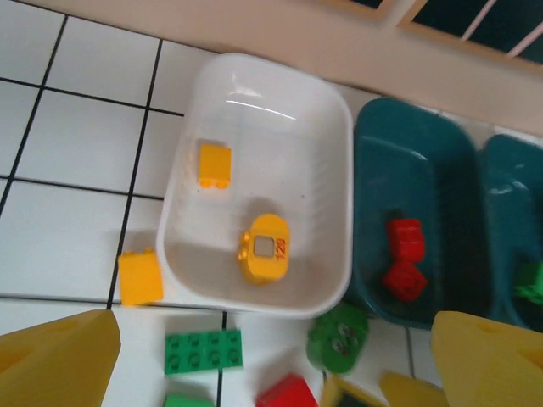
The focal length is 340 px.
(1) Test: the white bin at (263, 80) width greater than 30 cm?
Solution: No
(2) Check which of the end teal bin at (513, 170) and the yellow brick at (214, 164) is farther from the camera.
Solution: The end teal bin
(3) What width must the gripper clear to close on the yellow brick at (214, 164)?
Solution: 3.2 cm
(4) For the log: distance between the yellow brick at (214, 164) and the table at (68, 144)?
Solution: 13.9 cm
(5) Tell me the distance from the viewpoint to the white bin at (263, 80).
Solution: 35.6 cm
(6) How far does the camera sit from the table at (68, 144)?
Solution: 31.7 cm
